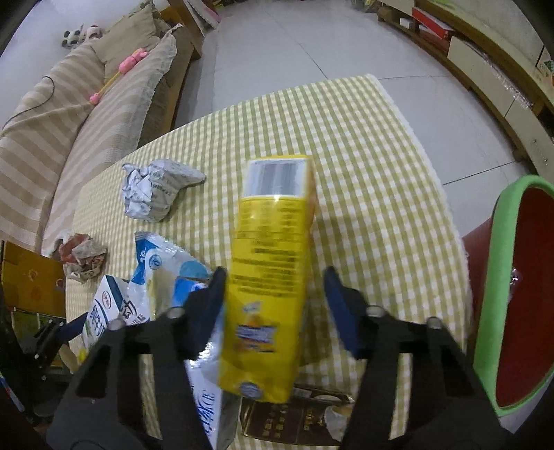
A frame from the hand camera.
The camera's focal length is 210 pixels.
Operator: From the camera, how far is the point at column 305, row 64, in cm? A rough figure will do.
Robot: 92 centimeters.
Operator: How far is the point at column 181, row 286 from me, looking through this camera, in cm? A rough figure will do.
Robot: 12 centimeters.
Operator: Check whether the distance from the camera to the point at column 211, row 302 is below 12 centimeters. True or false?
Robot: True.
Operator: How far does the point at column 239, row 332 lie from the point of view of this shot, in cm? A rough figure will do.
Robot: 9 centimeters.
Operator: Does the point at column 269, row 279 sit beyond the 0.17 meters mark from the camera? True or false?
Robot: False.
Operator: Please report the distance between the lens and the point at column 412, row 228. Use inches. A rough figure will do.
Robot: 5 inches.
